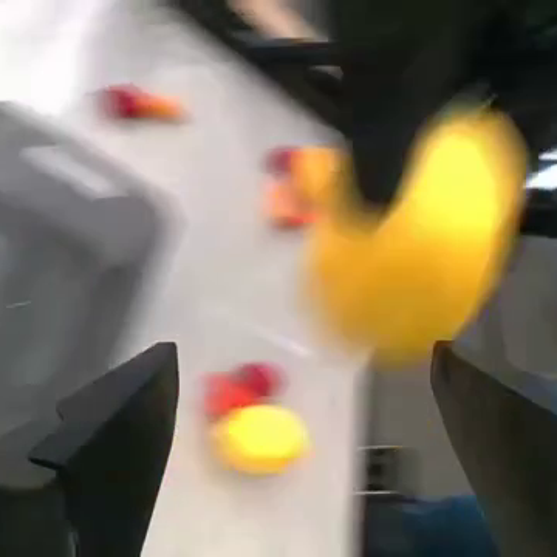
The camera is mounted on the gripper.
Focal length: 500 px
**When shrinking the frame from the left edge only, which survives the crop longest, the fruit located at [416, 232] or the lemon located at [260, 441]?
[a] the fruit [b] the lemon**
[a] the fruit

**Of the fruit located at [416, 232] and the lemon located at [260, 441], how many sit further right in the photo than the lemon located at [260, 441]: none or one?
[a] one [b] none**
[a] one

